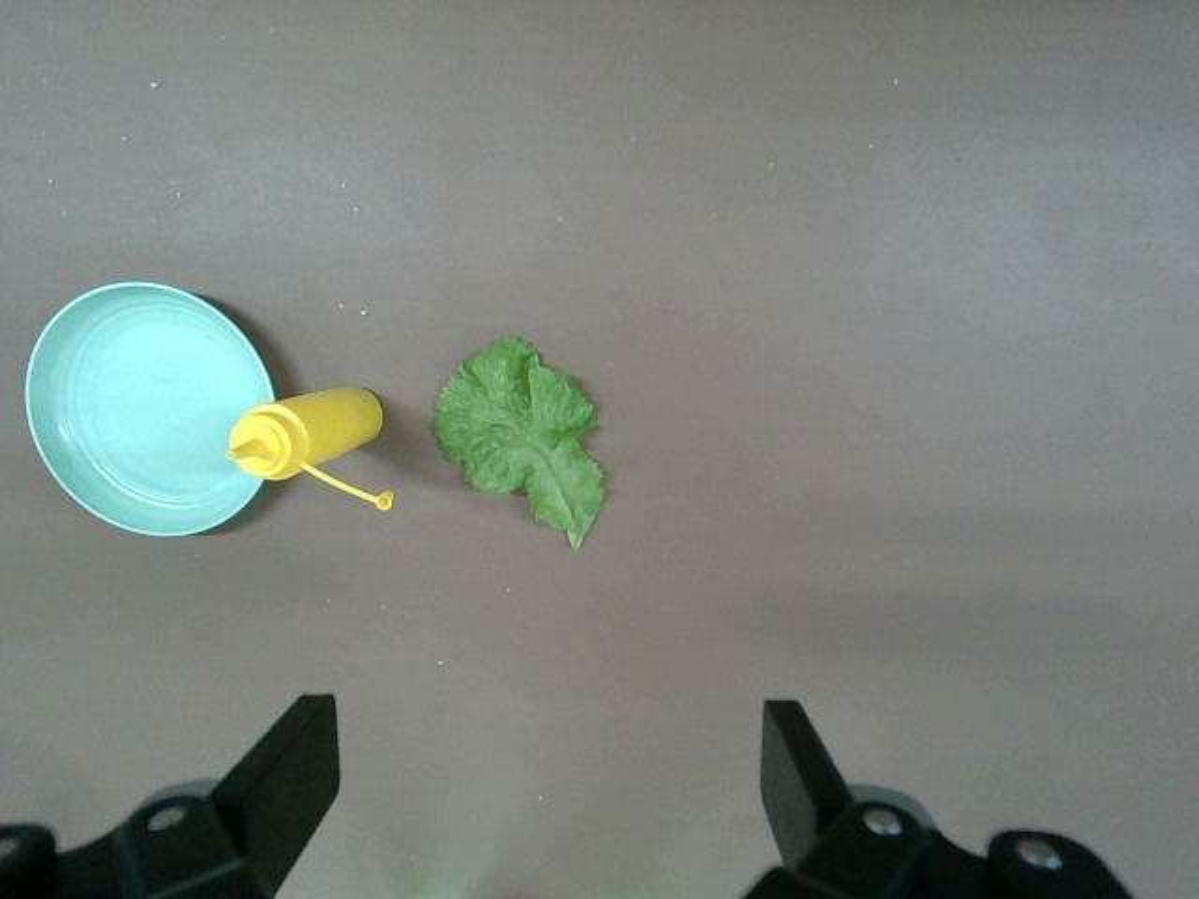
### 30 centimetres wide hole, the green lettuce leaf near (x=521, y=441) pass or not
Yes.

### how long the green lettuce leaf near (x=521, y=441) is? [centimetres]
15.3 centimetres.

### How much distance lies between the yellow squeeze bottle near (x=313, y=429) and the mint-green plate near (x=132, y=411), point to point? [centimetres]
22.8 centimetres.

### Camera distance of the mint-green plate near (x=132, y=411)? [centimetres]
57.9 centimetres.

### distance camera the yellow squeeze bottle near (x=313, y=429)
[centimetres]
46.2 centimetres.

